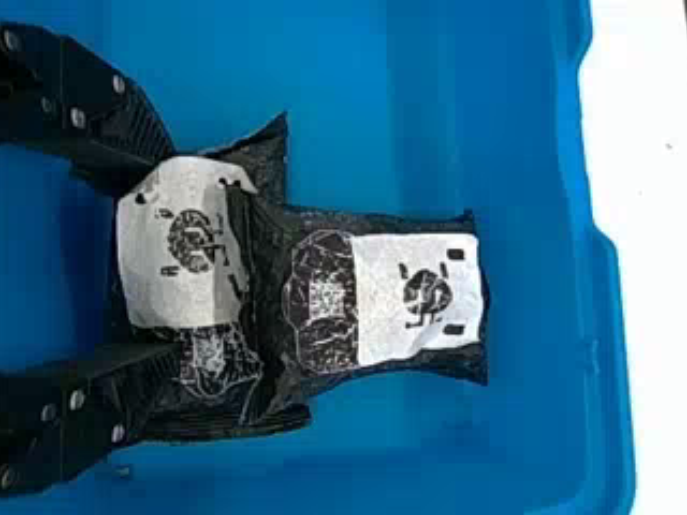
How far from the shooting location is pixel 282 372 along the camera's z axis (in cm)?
17.3

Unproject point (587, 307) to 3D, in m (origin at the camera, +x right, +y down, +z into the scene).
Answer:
(0.100, 0.021, 0.193)

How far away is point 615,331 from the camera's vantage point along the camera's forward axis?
0.189 m

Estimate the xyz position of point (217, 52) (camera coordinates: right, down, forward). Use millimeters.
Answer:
(-61, -99, 222)

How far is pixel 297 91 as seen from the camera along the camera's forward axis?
0.234 meters

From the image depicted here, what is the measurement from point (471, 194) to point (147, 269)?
16.2 cm

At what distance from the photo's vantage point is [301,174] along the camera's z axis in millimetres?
230

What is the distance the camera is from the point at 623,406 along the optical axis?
0.187 meters

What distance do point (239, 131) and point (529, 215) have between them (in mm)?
141

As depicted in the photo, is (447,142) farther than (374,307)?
Yes

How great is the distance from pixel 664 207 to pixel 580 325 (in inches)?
6.92

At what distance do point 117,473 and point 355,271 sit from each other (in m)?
0.133

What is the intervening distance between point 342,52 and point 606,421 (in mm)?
211

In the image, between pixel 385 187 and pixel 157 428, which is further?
pixel 385 187

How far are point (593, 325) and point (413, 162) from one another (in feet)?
0.387

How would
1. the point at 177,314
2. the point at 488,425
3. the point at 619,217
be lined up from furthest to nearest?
the point at 619,217 → the point at 488,425 → the point at 177,314

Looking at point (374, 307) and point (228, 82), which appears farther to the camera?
point (228, 82)

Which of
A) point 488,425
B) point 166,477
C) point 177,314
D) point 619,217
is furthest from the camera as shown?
point 619,217

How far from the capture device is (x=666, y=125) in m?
0.319

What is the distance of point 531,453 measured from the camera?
0.209 metres

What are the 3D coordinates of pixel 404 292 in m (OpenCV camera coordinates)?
(0.024, 0.014, 0.188)

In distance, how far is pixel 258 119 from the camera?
0.740ft

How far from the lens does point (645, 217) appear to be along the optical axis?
0.996 feet
